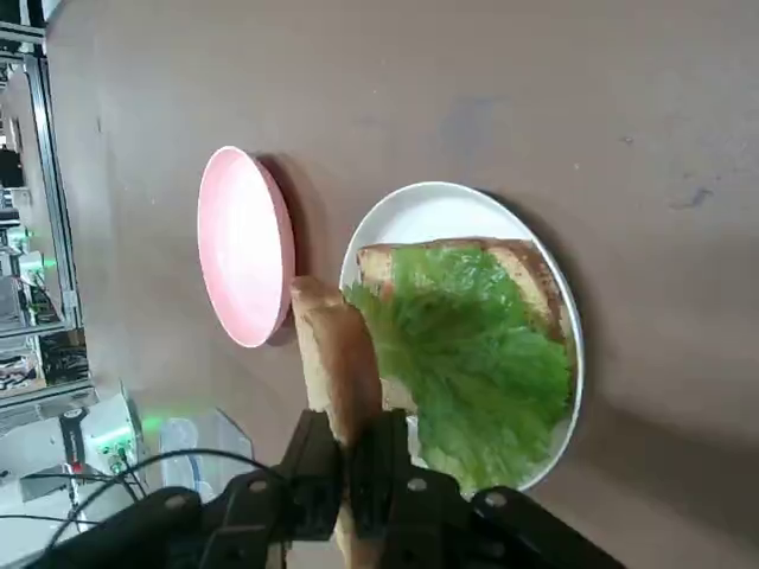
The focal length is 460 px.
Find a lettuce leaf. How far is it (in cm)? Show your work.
Pixel: (457, 337)
Opposite edges: (416, 247), (528, 475)
Span in pixels = √((528 − 416)² + (475 − 247)²) = 254 px
True span ≈ 13.0 cm
Depth = focal length × true span ÷ span in pixels = 460 × 13.0 ÷ 254 = 23.5 cm
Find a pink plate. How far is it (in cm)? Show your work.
Pixel: (246, 248)
Opposite edges: (246, 153), (246, 346)
Span in pixels = 346 − 153 = 193 px
True span ≈ 19.1 cm
Depth = focal length × true span ÷ span in pixels = 460 × 19.1 ÷ 193 = 45.5 cm
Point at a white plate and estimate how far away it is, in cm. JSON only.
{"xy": [420, 212], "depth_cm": 28.1}
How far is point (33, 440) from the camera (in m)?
1.057
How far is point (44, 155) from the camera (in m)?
1.923
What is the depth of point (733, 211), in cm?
16.8
